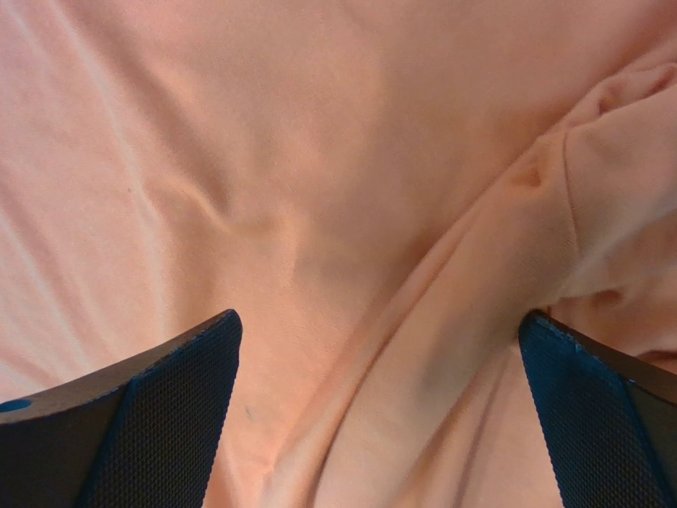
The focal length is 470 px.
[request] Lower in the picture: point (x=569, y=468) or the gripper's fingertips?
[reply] point (x=569, y=468)
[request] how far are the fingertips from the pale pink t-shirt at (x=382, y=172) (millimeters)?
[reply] 45mm
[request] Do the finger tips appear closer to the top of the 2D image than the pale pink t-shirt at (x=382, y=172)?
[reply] no
